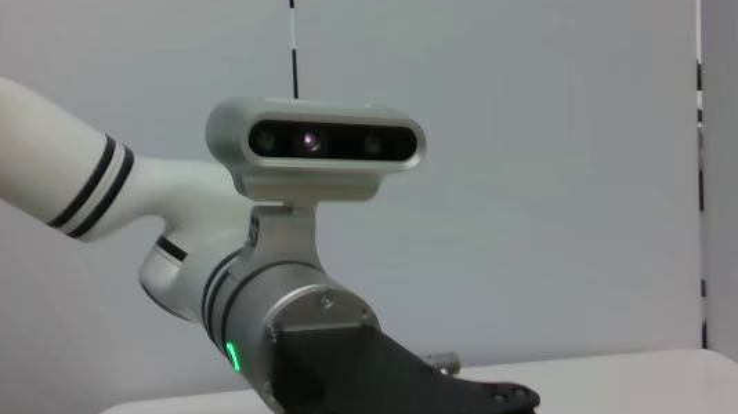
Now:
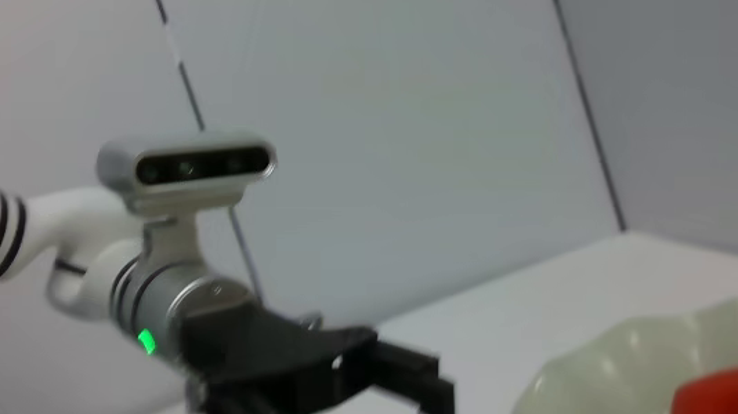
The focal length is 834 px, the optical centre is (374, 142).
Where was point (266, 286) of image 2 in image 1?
hidden
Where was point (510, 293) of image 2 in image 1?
[569, 381]
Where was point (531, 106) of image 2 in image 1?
[640, 191]
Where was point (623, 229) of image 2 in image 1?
[705, 347]
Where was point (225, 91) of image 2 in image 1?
[331, 93]
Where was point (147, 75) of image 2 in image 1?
[258, 56]
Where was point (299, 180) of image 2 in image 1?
[379, 201]
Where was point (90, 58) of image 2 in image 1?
[209, 26]
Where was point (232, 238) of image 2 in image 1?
hidden
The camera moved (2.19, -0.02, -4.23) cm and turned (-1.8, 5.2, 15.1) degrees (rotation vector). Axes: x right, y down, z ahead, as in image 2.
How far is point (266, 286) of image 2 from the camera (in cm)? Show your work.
Same point in image 1: hidden, so can't triangulate
Depth ≈ 88.0 cm
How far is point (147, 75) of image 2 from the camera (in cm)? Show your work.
Same point in image 1: (258, 56)
Lens distortion: small
With the camera's turn undone = (258, 56) rotated by (1.8, -5.2, -15.1) degrees = (158, 72)
Shift in x = 158 - 147 = 11 px
Pixels from centre = 158 - 374 = -216 px
Depth = (focal length × move right - pixels from centre × move ahead) / shift = (834 × 2.19 - (-216) × (-4.23)) / 11 = (1826.46 - 913.68) / 11 = 912.78 / 11 = 83.0 cm
